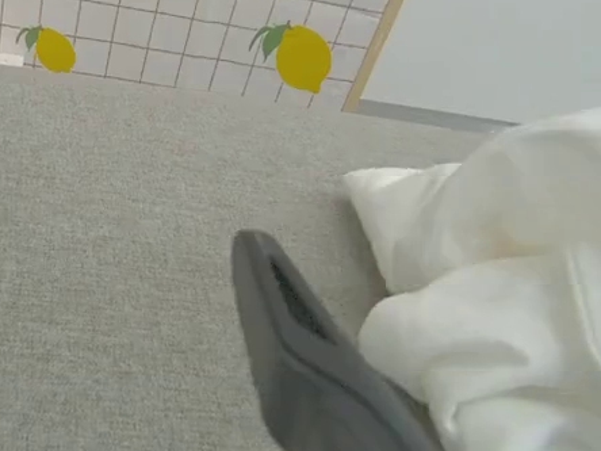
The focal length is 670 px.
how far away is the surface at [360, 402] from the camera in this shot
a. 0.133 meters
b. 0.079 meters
b
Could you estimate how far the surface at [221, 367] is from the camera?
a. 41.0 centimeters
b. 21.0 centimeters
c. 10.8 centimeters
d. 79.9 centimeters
b
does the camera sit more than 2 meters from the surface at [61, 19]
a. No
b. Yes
a
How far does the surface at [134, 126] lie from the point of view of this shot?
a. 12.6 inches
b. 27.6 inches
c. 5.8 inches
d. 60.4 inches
a
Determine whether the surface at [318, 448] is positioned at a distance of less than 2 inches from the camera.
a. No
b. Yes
a
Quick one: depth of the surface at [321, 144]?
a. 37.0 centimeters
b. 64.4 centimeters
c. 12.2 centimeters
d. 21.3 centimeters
a
